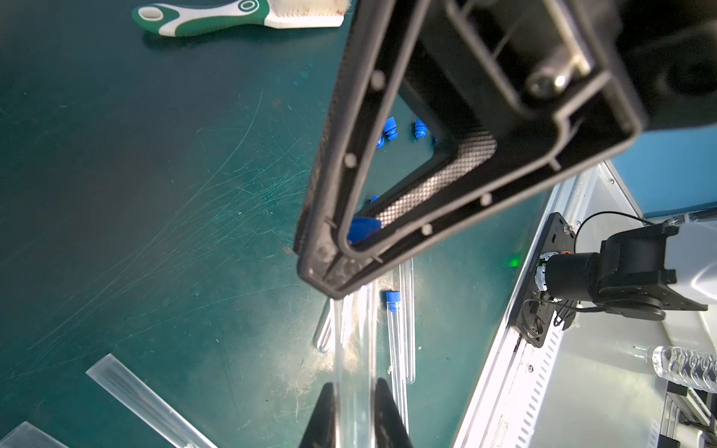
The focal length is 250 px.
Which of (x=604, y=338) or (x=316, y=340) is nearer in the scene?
(x=316, y=340)

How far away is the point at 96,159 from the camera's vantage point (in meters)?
0.183

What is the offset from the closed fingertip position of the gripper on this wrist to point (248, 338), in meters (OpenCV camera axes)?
(-0.092, 0.035, 0.122)

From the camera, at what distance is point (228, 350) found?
0.689ft

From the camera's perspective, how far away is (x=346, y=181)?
0.066 m

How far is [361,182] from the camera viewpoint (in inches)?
2.53

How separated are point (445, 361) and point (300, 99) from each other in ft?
1.043

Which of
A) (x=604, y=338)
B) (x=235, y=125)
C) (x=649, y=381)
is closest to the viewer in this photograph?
(x=235, y=125)

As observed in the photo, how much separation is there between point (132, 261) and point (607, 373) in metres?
0.694

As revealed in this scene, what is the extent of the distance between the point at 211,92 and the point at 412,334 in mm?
299

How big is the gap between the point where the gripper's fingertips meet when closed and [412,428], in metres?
0.245

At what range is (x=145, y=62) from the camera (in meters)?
0.199

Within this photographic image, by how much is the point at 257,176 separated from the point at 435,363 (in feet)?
0.897

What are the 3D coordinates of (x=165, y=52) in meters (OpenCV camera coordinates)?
(-0.155, -0.139, 0.205)

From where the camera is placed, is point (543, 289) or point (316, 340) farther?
point (543, 289)

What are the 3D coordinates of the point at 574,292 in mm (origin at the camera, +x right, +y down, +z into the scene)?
(291, 74, 332)

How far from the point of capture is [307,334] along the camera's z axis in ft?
0.777

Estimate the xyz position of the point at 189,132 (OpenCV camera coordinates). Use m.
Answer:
(-0.138, -0.078, 0.208)

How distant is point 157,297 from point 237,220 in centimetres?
8.0

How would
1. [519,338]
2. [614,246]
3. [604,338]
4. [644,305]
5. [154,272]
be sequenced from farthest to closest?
[604,338] → [519,338] → [614,246] → [644,305] → [154,272]

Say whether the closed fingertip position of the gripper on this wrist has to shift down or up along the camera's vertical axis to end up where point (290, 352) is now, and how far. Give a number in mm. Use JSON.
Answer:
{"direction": "down", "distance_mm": 53}

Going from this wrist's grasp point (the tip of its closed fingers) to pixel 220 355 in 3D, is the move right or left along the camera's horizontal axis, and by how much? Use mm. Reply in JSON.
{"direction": "left", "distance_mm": 112}

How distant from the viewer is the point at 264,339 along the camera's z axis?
8.72 inches

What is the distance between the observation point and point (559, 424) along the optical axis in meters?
0.377

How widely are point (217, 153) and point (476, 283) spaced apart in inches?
12.88

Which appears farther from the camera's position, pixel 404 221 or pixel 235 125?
pixel 235 125

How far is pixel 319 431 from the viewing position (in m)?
0.068
